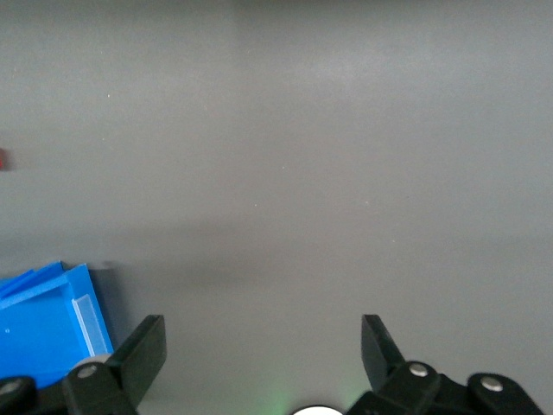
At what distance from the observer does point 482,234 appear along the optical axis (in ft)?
1.901

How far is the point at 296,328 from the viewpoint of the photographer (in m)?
0.631

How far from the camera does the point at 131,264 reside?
1.979 feet

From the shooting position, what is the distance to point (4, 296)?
483mm

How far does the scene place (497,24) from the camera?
0.496 meters

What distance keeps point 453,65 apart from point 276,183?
0.330 metres

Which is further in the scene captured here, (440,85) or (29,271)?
(29,271)

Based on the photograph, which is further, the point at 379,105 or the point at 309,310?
the point at 309,310

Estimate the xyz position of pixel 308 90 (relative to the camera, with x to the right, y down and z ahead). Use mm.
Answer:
(47, -186, 523)

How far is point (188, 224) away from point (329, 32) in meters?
0.383

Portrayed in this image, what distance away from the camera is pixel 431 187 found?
1.835 ft

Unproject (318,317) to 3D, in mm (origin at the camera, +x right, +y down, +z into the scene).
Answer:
(74, 204, 625)

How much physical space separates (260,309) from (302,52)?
0.446 meters

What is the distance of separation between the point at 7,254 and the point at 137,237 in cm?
24.7

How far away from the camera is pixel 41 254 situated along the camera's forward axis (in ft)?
1.973

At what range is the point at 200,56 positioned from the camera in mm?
513

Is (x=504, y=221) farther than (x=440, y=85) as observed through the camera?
Yes

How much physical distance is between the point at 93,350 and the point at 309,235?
16.72 inches

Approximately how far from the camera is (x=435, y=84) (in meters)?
0.518

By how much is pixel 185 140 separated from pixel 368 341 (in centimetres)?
48.1

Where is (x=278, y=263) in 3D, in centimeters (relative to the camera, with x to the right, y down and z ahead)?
(0.0, 9.7, 59.9)
